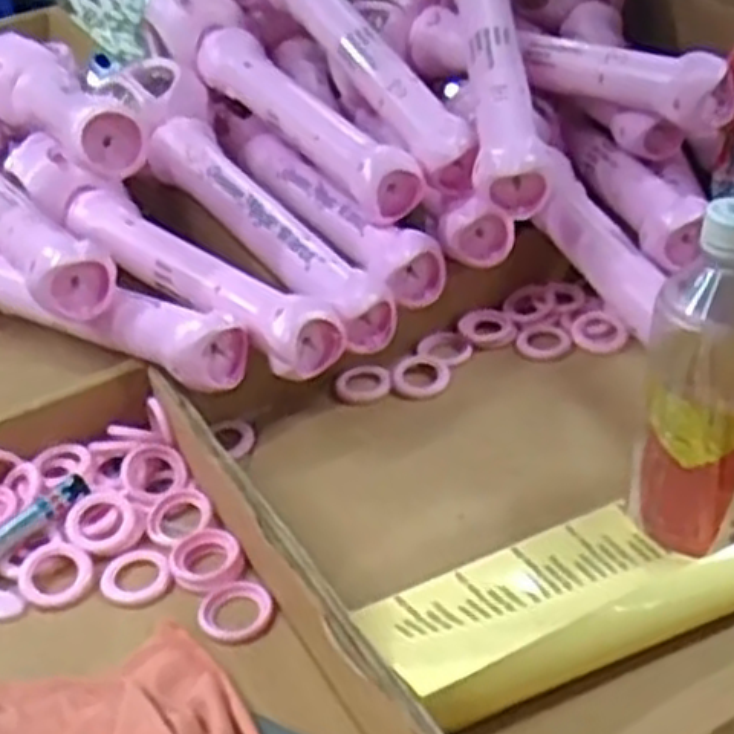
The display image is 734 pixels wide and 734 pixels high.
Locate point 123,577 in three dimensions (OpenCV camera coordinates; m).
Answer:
(-0.130, 0.113, 0.582)

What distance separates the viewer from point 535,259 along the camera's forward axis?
73.8 centimetres

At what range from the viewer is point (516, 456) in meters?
0.63

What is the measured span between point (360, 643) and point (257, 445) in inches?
8.40

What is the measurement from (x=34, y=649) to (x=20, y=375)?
0.25 meters

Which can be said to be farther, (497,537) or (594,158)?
(594,158)

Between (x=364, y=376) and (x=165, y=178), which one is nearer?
(x=364, y=376)

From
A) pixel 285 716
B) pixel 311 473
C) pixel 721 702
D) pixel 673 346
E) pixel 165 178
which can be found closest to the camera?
pixel 721 702

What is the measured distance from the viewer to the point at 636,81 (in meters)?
0.71

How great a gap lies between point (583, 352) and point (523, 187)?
127 millimetres

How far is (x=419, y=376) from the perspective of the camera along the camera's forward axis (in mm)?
701

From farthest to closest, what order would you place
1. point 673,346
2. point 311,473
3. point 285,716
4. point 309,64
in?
point 309,64 > point 311,473 > point 673,346 > point 285,716

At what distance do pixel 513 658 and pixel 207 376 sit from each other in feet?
0.81

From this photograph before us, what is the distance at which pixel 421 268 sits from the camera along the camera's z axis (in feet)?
2.21

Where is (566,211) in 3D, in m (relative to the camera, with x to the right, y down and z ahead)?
(0.126, -0.098, 0.671)

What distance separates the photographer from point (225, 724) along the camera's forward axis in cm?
48.4

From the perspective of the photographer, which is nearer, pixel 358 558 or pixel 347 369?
pixel 358 558

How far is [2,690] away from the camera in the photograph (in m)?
0.52

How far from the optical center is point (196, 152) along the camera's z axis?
75.8 centimetres

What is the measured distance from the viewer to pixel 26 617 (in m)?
0.57

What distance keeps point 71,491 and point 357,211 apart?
0.25 meters

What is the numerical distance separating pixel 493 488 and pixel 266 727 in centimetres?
19.0

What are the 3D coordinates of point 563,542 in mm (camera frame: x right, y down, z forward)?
(104, 93, 562)
